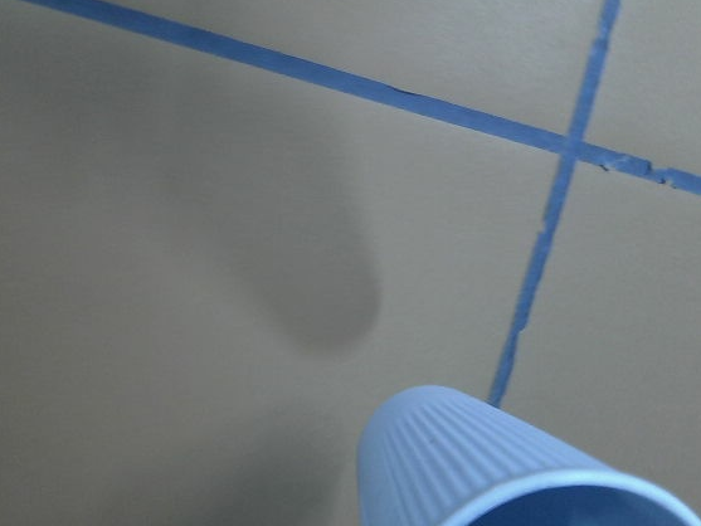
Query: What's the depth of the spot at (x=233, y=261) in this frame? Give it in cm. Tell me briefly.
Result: The z-distance from the camera to the spot at (x=233, y=261) is 29.8 cm.
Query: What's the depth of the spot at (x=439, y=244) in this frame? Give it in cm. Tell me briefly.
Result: The z-distance from the camera to the spot at (x=439, y=244) is 31.4 cm.
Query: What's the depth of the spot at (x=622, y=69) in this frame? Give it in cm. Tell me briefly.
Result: The z-distance from the camera to the spot at (x=622, y=69) is 31.8 cm.
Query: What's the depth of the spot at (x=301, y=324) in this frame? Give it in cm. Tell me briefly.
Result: The z-distance from the camera to the spot at (x=301, y=324) is 30.7 cm.
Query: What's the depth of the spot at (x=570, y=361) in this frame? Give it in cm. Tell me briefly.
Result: The z-distance from the camera to the spot at (x=570, y=361) is 33.2 cm.
